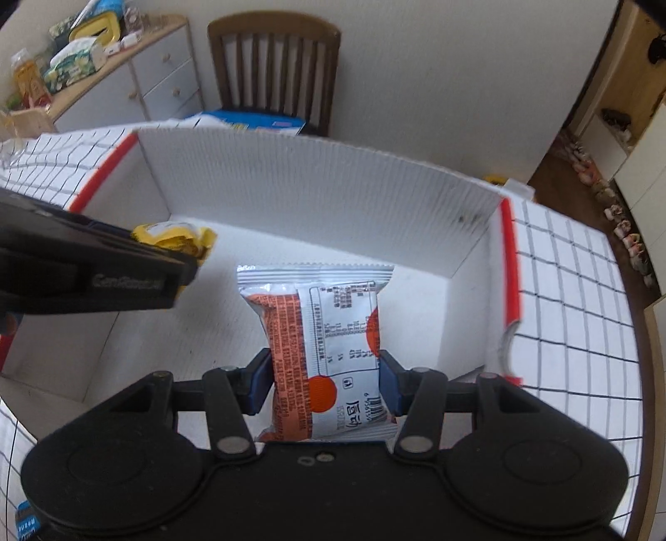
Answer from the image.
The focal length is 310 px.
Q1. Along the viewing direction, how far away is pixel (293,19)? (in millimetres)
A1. Around 613 millimetres.

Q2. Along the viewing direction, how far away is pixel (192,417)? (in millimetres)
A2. Around 184 millimetres.

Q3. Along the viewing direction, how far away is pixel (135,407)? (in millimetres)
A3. Around 70 millimetres.

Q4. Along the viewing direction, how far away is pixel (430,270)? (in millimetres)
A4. Around 265 millimetres.

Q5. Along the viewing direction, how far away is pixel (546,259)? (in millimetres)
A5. Around 288 millimetres.

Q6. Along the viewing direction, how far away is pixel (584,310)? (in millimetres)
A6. Around 260 millimetres.

